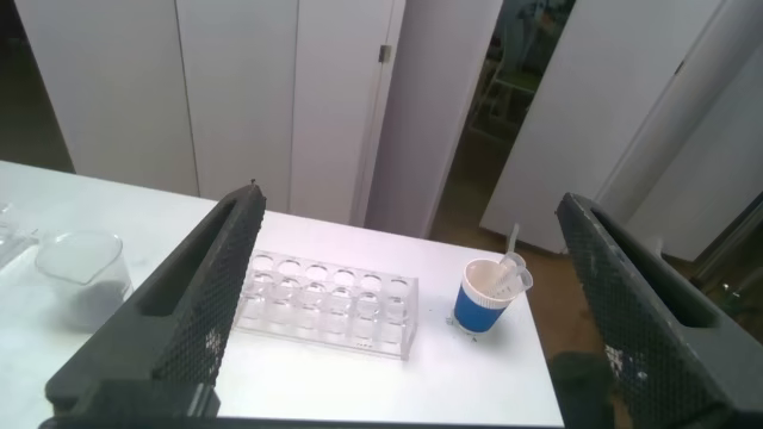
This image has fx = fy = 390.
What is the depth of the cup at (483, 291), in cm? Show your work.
Physical size ≈ 10.4 cm
Endpoints: (456, 319), (507, 267)
Size in pixels = sqrt((507 - 456)^2 + (319 - 267)^2) = 73 px
Distance from the camera = focal length * physical size / size in pixels = 390 * 10.4 / 73 = 55.6 cm
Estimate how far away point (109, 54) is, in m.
1.218
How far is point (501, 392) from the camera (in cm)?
49.3
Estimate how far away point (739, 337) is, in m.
0.073
